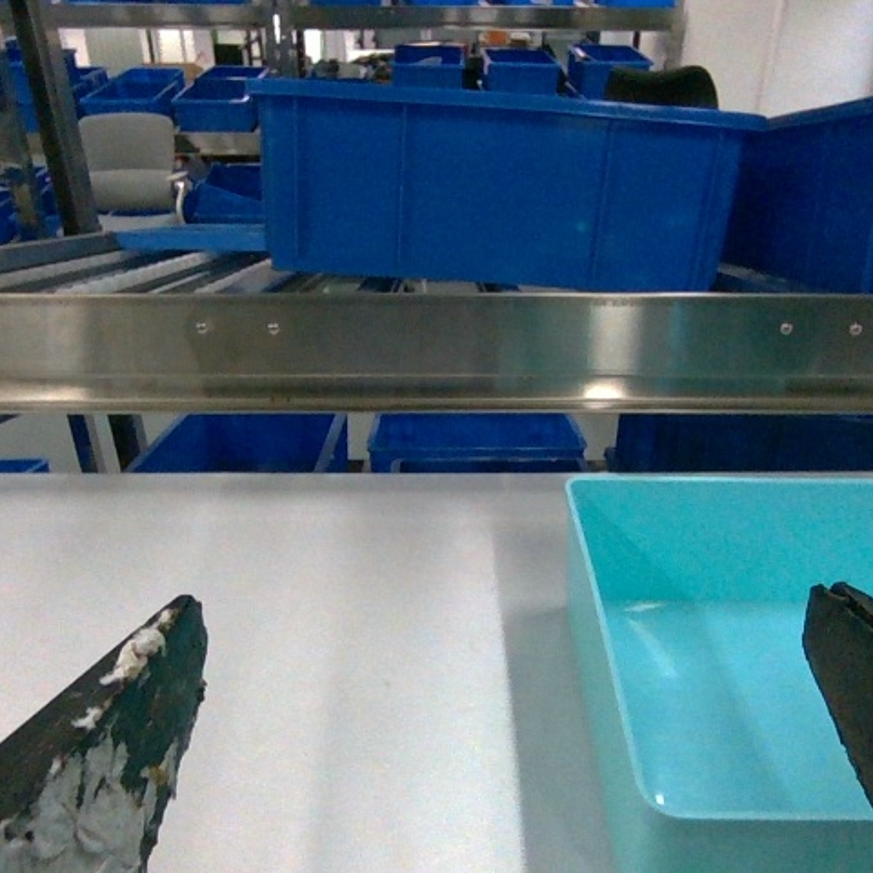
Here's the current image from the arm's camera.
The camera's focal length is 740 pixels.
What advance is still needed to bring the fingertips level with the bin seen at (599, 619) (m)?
Approximately 0.189 metres.
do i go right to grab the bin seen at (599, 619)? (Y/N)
Y.
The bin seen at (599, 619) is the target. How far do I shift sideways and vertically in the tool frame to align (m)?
Right by 0.066 metres / down by 0.180 metres.
